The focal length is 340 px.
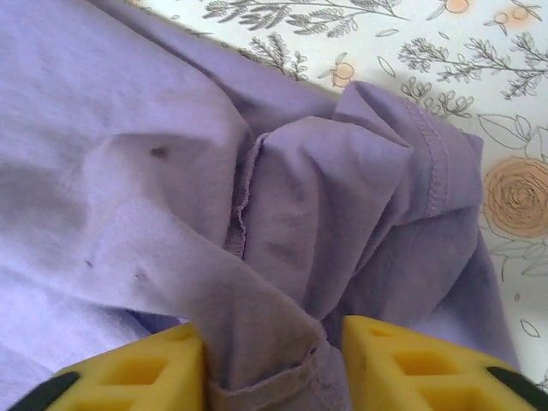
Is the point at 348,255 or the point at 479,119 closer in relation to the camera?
the point at 348,255

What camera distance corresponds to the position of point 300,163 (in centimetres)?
13.1

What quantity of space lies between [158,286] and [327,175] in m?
0.074

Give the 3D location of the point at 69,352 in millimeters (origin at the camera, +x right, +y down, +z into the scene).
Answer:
(-74, 53, 119)

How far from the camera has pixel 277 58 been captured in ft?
0.598

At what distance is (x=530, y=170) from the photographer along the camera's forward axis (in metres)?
0.158

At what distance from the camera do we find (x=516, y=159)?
160mm

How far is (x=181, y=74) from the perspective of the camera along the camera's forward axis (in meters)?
0.166

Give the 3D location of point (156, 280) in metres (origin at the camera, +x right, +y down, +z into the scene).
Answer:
(-0.029, 0.018, 0.081)

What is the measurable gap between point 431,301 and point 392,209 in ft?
0.142

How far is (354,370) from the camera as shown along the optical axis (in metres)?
0.083

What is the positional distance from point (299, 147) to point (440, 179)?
0.057 meters

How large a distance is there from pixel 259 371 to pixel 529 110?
175mm

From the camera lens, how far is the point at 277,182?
0.438 ft

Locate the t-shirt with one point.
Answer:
(129,171)

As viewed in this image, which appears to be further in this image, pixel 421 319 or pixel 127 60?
pixel 127 60

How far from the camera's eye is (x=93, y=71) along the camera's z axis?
0.169 m
